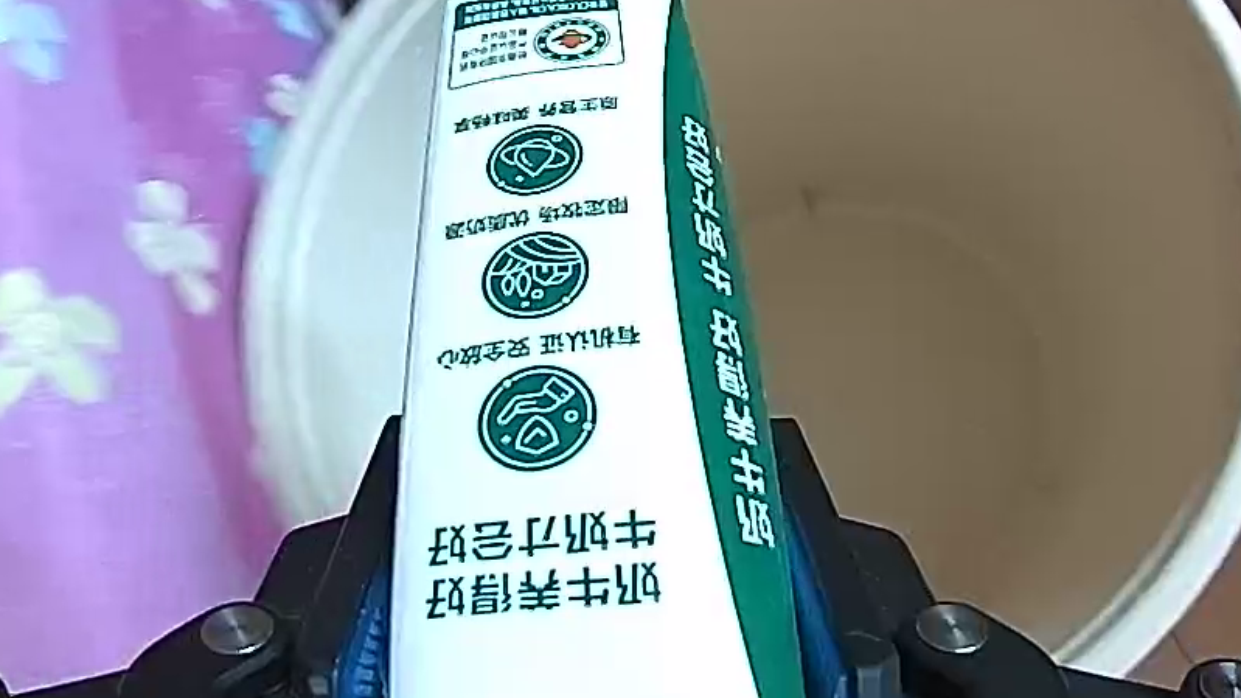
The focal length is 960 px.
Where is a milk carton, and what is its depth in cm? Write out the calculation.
Location: (578, 425)
Opposite edges: (400, 464), (770, 434)
Apparent size = √((770 − 400)² + (464 − 434)²) = 371 px
Actual size ≈ 3.7 cm
Distance = focal length × actual size / apparent size = 960 × 3.7 / 371 = 9.6 cm
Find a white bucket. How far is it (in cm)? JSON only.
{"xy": [1112, 190], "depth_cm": 27.2}
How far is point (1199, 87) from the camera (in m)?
0.19
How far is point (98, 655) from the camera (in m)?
0.14
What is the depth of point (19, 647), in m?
0.14
